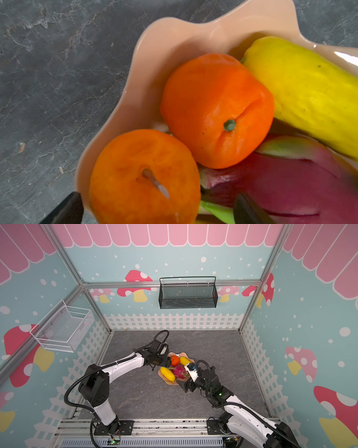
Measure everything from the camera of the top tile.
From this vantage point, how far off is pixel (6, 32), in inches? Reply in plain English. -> The z-distance from the camera to pixel (6, 32) is 5.6 in.
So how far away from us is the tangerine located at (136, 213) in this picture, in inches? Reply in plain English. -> By my estimate, the tangerine located at (136, 213) is 3.2 in from the camera.
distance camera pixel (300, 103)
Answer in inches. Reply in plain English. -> Seen from the camera, pixel (300, 103) lies at a depth of 5.4 in.
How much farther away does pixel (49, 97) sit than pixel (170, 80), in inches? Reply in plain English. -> The camera's distance to pixel (49, 97) is greater than its distance to pixel (170, 80) by 1.2 in.
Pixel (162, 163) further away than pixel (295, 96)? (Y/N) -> N
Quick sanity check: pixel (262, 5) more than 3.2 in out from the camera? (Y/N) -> Y
